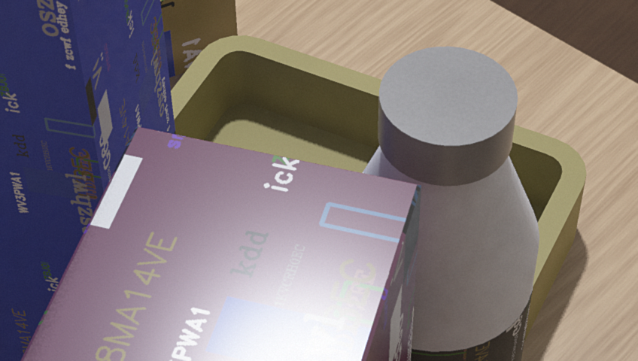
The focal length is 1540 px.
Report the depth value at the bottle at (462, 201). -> 33.9 centimetres
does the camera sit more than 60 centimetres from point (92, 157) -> No
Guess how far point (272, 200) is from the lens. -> 31.0 centimetres
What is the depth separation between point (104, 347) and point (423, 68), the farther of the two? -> 5.2 centimetres
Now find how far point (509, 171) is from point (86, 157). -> 9.7 centimetres
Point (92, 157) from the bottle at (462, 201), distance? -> 8.6 centimetres
